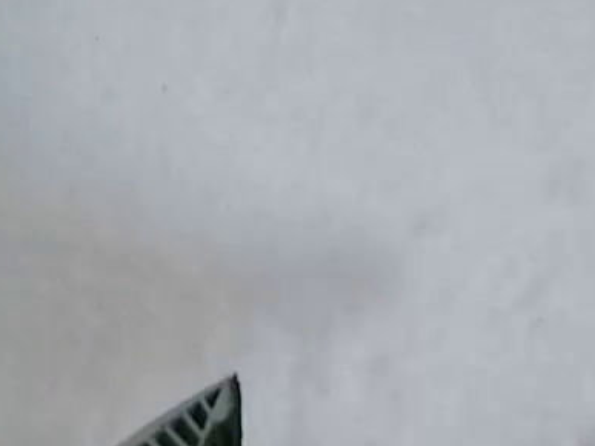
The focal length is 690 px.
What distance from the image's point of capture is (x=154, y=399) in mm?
166

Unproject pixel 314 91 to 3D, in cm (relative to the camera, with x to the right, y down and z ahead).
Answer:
(0.4, -3.4, 18.6)

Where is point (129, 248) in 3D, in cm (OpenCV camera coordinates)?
(-4.2, 0.6, 17.4)

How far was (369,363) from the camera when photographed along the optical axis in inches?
6.72

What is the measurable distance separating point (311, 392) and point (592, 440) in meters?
0.070

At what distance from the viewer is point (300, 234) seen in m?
0.177

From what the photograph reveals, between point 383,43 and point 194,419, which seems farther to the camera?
point 383,43

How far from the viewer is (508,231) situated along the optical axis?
0.590ft

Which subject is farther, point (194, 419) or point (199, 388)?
point (199, 388)

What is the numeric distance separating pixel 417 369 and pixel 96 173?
0.313 feet

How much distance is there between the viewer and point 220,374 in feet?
0.552

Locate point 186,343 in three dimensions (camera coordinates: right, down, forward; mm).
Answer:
(-27, 30, 170)

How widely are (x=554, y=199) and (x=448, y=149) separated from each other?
3.0 centimetres

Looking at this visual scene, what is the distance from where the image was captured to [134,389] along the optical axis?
16.7 cm

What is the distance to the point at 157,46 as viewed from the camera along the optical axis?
187 mm

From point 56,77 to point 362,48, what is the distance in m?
0.081

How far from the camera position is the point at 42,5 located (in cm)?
18.8

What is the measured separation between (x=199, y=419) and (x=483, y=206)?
0.100 meters

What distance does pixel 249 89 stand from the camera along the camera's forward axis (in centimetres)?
18.5

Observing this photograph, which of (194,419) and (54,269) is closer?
(194,419)

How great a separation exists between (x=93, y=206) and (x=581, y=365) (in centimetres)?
12.9
